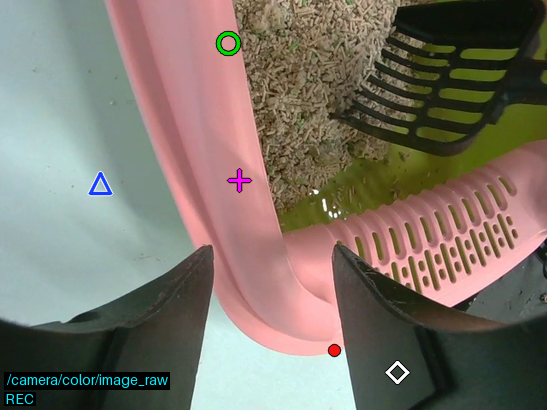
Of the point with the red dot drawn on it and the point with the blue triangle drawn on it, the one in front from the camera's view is the point with the red dot drawn on it.
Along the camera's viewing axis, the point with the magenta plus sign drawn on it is 13.2 cm out.
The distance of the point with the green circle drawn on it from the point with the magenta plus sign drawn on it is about 5.0 cm.
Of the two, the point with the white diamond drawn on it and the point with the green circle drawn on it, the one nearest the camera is the point with the white diamond drawn on it.
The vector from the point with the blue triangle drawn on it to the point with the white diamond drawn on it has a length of 21.7 cm.
